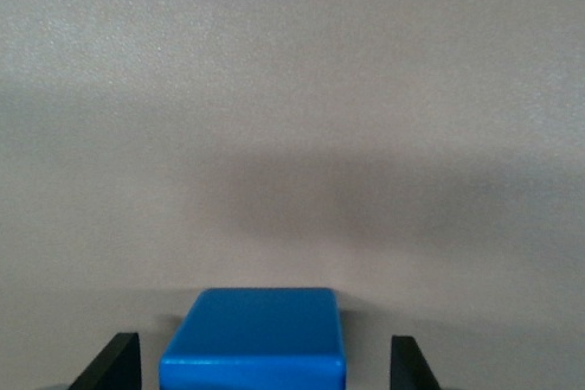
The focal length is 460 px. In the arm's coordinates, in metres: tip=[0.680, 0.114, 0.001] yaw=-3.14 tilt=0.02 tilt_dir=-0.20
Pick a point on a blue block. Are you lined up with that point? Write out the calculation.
Blue block: pixel (254, 359)
Where the gripper would land: (270, 350)
Gap right in the image ≈ 0.000 m
Gap up in the image ≈ 0.020 m
Image right, in the arm's axes = (cos(yaw), sin(yaw)) = (cos(-3.14), sin(-3.14)) = (-1.000, -0.002)
Image up, in the arm's axes = (-sin(yaw), cos(yaw)) = (0.002, -1.000)
Move = gap right · image right + gap up · image up = 0.000 · (-1.000, -0.002) + 0.020 · (0.002, -1.000) = (0.000, -0.020) m
Target = tip + move = (0.680, 0.114) + (0.000, -0.020) = (0.680, 0.094) m
Distance to move = √(0.000² + (-0.020)²) = 0.02000 m
Lined up (within 0.02 m)? 0.02000 ≥ 0.02, so no
